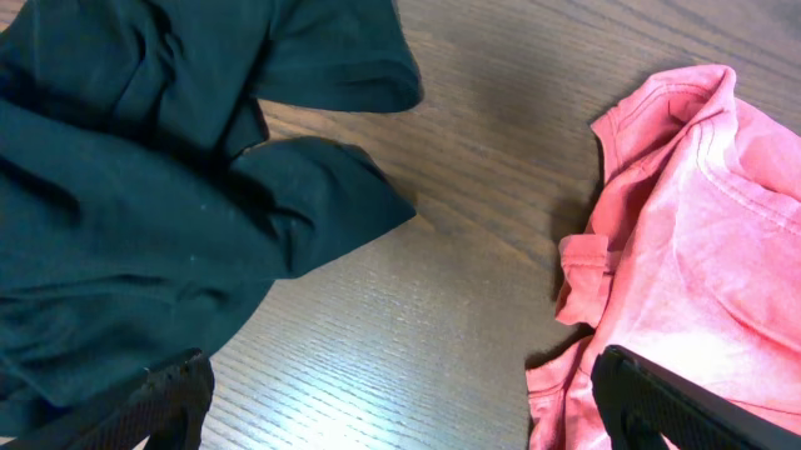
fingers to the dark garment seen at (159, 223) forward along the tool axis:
5.8 in
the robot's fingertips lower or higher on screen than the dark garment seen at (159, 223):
lower
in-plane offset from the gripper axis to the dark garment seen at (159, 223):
5.8 in to the left, 1.3 in down
